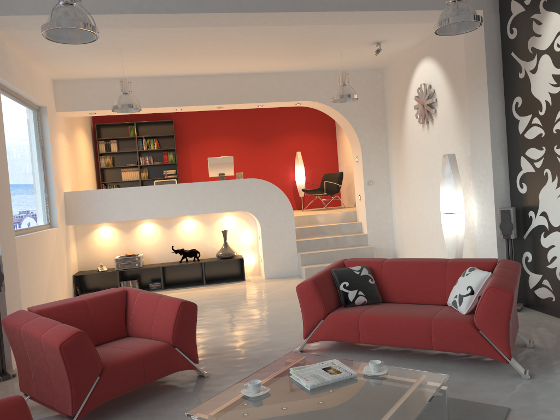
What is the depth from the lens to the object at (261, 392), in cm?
291.4
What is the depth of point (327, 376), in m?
3.078
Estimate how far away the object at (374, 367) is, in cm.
308.6
